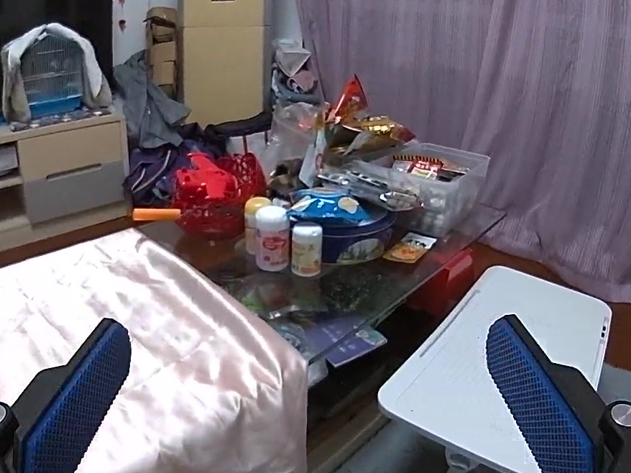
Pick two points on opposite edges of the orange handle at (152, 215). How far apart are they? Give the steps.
Physical span ~ 9.2 cm
Edges: (132, 215), (180, 215)
Apparent span = 180 - 132 = 48 px
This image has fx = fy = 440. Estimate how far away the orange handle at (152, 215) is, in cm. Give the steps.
Depth = focal length * physical span / apparent span = 440 * 9.2 / 48 = 84.3 cm
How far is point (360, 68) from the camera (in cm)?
215.2
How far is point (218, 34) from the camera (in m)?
2.104
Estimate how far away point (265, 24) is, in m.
2.157
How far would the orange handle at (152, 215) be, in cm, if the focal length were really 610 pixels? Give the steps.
Depth = focal length * physical span / apparent span = 610 * 9.2 / 48 = 116.9 cm
